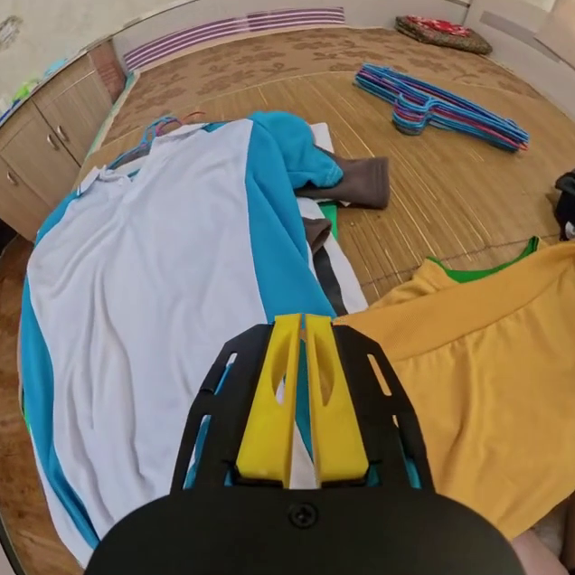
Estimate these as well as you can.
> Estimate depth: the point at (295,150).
I'd estimate 0.320 m.
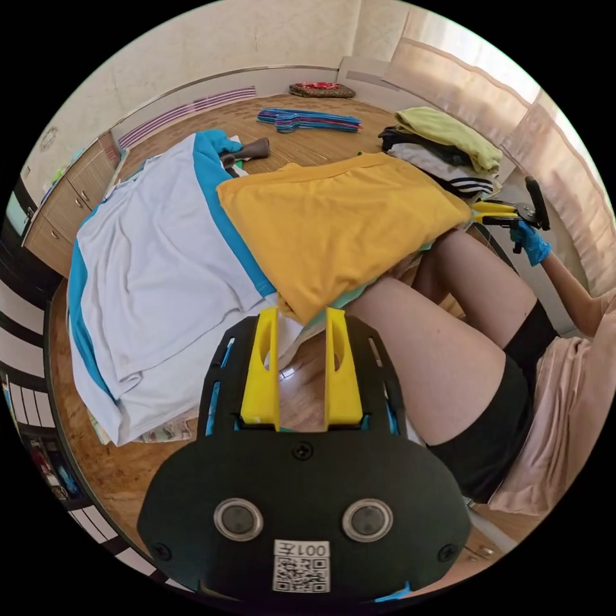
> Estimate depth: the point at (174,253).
I'd estimate 0.216 m.
